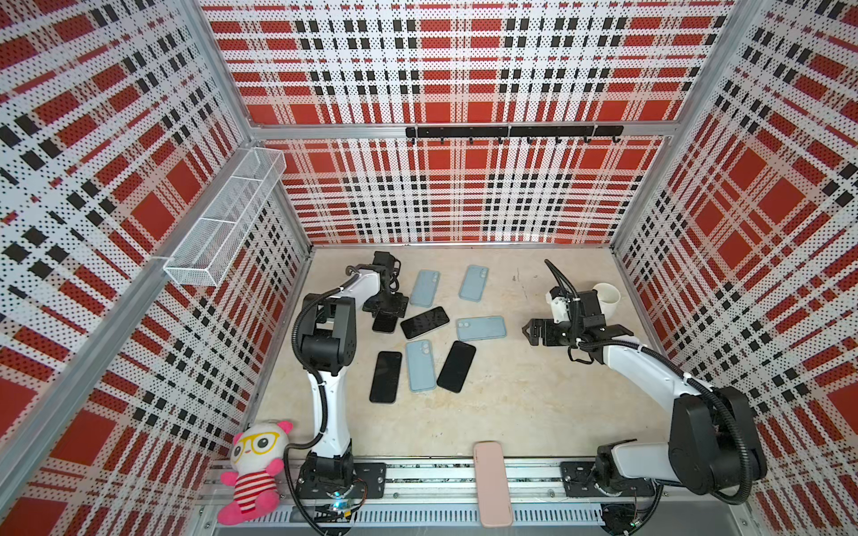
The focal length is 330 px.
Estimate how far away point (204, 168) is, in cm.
76.4
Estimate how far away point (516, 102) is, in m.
0.871
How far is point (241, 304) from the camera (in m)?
0.897
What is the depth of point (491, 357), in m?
0.960
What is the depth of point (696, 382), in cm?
47.7
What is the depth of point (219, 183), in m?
0.789
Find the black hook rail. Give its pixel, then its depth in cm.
(588, 132), 89.6 cm
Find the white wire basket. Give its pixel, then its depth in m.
(262, 180), 0.807 m
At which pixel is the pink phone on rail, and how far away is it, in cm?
(493, 496), 71.0 cm
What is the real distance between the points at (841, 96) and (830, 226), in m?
0.217
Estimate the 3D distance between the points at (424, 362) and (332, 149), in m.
0.684
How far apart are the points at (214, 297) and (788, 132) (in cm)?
128.4
